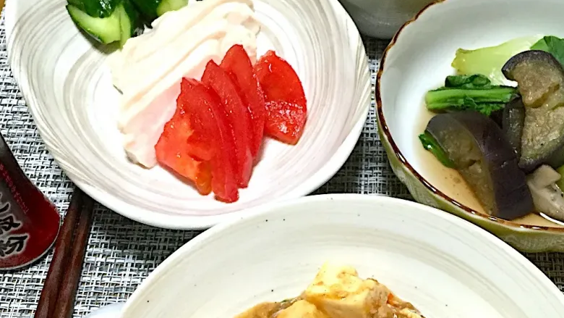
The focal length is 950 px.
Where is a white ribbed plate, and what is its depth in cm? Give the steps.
Location: (93, 98)
Opposite edges: (7, 37), (369, 85)
Span in the image = √((369 − 7)² + (85 − 37)²) = 365 px
Physical span ≈ 19.1 cm
Distance from the camera = focal length × physical span ÷ span in the image = 950 × 19.1 ÷ 365 = 49.7 cm
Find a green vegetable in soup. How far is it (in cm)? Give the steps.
Location: (469, 95)
Opposite edges: (426, 95), (516, 93)
Span in the image = √((516 − 426)² + (95 − 93)²) = 90 px
Physical span ≈ 4.6 cm
Distance from the camera = focal length × physical span ÷ span in the image = 950 × 4.6 ÷ 90 = 48.6 cm
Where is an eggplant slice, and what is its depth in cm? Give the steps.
Location: (547, 109)
Opposite edges: (538, 51), (556, 167)
Span in the image = √((556 − 538)² + (167 − 51)²) = 117 px
Physical span ≈ 5.6 cm
Distance from the camera = focal length × physical span ÷ span in the image = 950 × 5.6 ÷ 117 = 45.5 cm
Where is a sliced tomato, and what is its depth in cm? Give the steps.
Location: (233, 118)
Opposite edges: (213, 61), (247, 185)
Span in the image = √((247 − 213)² + (185 − 61)²) = 129 px
Physical span ≈ 6.3 cm
Distance from the camera = focal length × physical span ÷ span in the image = 950 × 6.3 ÷ 129 = 46.4 cm
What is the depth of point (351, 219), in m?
0.422
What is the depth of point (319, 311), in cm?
41.5
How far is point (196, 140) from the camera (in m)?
0.464
